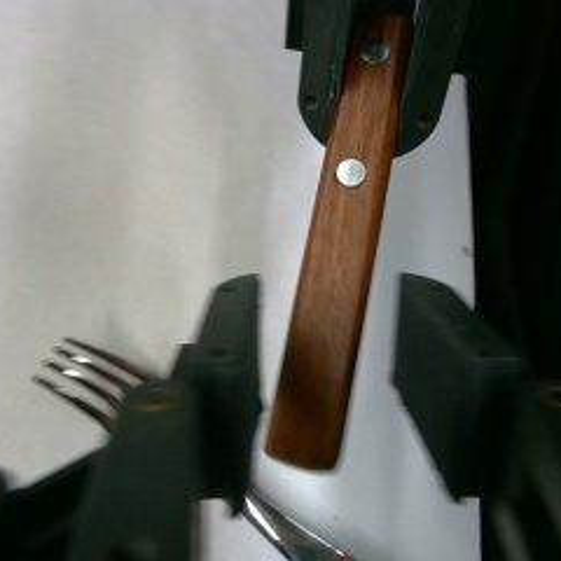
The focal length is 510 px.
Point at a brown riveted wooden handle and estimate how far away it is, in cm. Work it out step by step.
Position in the image: (340, 251)
Edge pixels: (308, 231), (375, 245)
Apparent size = √((375 − 308)² + (245 − 231)²) = 68 px
Real size ≈ 1.4 cm
Depth = focal length × real size ÷ apparent size = 510 × 1.4 ÷ 68 = 10.5 cm
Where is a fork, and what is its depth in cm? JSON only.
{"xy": [97, 370], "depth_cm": 16.6}
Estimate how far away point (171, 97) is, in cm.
17.7
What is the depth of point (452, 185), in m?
0.167
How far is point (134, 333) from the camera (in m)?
0.167
